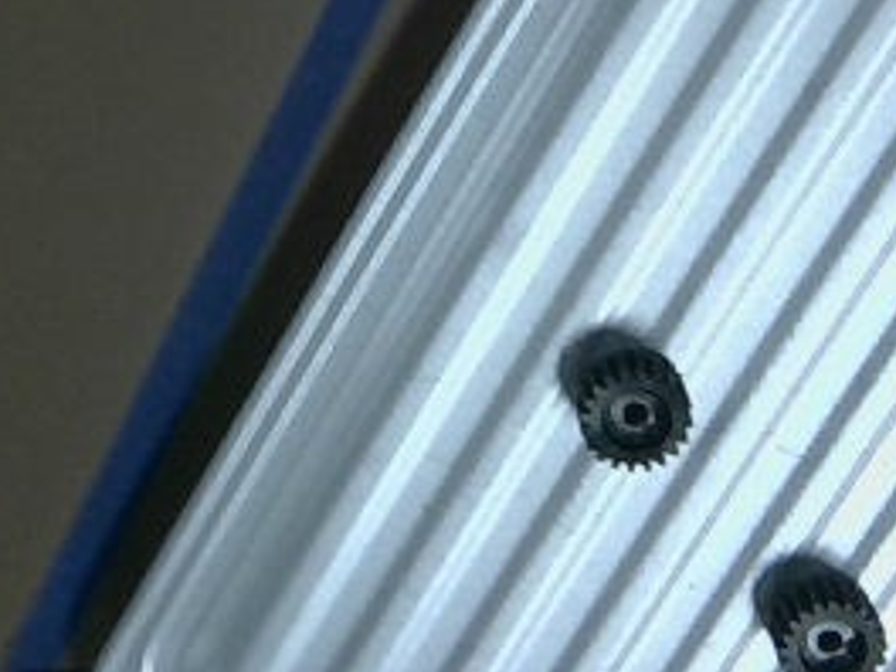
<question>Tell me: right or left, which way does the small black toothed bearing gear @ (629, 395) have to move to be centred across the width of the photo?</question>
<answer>left</answer>
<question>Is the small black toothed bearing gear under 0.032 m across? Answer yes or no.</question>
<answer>yes</answer>
